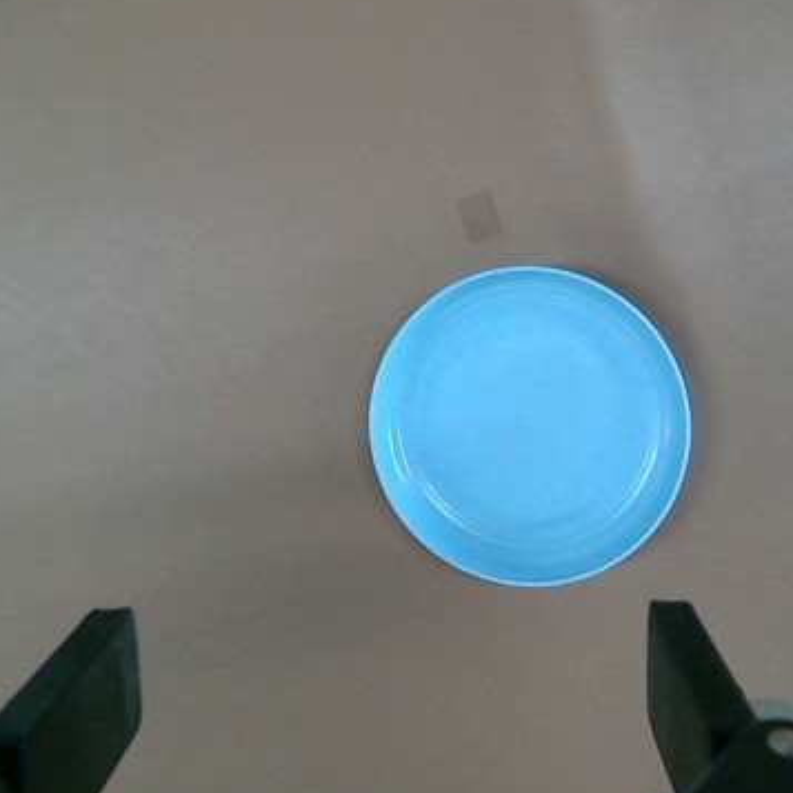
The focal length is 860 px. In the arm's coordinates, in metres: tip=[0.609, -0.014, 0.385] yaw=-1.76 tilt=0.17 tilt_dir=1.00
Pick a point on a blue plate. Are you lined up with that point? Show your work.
Blue plate: pixel (529, 414)
Going straight down, the gripper lands at: (534, 378)
Error right in the picture: about -0.003 m
Error up in the picture: about -0.023 m
Picture right, in the arm's axes = (cos(yaw), sin(yaw)) = (cos(-1.76), sin(-1.76)) = (-0.188, -0.982)
Picture up, in the arm's axes = (-sin(yaw), cos(yaw)) = (0.982, -0.188)
Move = error right * picture right + error up * picture up = -0.003 * (-0.188, -0.982) + (-0.023) * (0.982, -0.188) = (-0.022, 0.007) m
Target = tip + move = (0.609, -0.014) + (-0.022, 0.007) = (0.587, -0.007) m
Distance to move = sqrt((-0.022)^2 + 0.007^2) = 0.023 m
Lined up (within 0.02 m)? 0.023 >= 0.02, so no
